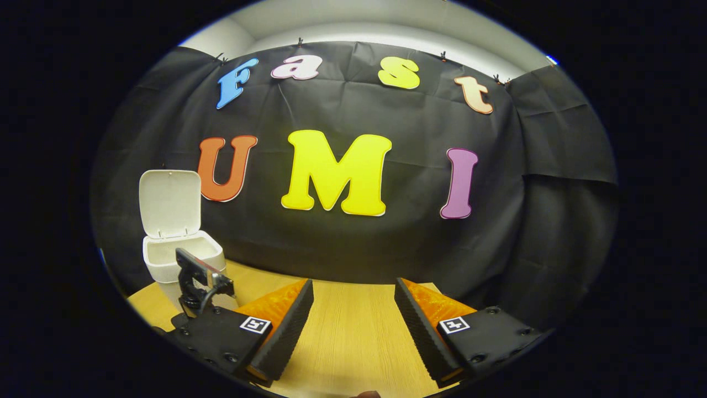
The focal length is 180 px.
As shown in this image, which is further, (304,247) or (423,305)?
(304,247)

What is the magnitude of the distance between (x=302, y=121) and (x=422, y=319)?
0.724 metres

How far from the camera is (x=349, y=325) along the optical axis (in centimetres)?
44.4

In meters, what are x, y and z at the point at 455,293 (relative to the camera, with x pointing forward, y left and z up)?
(0.735, -0.544, -0.558)

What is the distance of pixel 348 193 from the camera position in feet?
2.056

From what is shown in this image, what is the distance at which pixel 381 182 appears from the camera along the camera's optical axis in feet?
2.063

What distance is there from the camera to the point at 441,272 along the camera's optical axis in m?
0.714

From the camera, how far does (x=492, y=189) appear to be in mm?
653

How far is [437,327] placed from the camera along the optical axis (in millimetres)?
65

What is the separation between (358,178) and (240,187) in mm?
485

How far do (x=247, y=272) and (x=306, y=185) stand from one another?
20.76 inches

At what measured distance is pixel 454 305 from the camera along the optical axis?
0.087m

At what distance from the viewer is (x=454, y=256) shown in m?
0.702

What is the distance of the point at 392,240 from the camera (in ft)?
2.163

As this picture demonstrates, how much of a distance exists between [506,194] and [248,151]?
1.242 m

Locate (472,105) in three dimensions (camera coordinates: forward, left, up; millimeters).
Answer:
(629, -605, 586)

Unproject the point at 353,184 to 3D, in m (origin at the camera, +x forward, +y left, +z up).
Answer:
(0.623, 0.013, 0.080)

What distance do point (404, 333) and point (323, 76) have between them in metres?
1.187

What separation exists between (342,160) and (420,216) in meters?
0.381

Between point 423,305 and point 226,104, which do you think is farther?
point 226,104
